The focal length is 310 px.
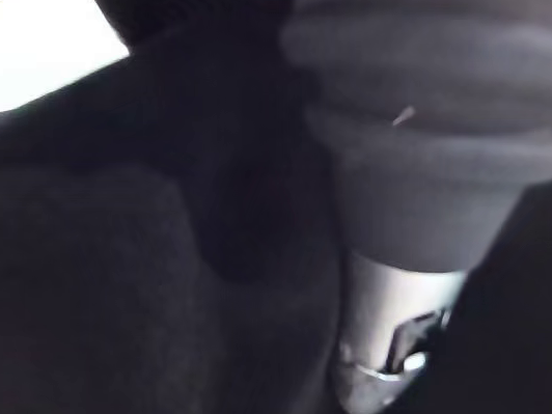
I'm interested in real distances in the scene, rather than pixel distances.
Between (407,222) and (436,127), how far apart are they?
0.018m

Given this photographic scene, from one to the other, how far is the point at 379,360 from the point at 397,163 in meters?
0.046

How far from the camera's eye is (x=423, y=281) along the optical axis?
0.063 meters

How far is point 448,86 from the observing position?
51 millimetres

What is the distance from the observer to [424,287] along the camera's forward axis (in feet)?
0.208

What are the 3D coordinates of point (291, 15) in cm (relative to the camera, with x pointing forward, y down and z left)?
(5.3, -3.2, -0.2)

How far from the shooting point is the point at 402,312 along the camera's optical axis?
6.6 cm

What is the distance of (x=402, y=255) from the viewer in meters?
0.062

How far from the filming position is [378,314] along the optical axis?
2.63 inches

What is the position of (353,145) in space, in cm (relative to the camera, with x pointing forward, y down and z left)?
(5.7, -1.1, -1.4)

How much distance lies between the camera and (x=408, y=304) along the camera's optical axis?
65 millimetres

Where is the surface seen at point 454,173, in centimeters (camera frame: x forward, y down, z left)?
(5.2, -0.6, -2.9)

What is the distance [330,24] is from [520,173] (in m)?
0.039

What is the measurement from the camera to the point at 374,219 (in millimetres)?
61

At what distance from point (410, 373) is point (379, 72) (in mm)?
67

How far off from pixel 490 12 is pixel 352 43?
0.019 meters

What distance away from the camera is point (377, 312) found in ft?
0.219
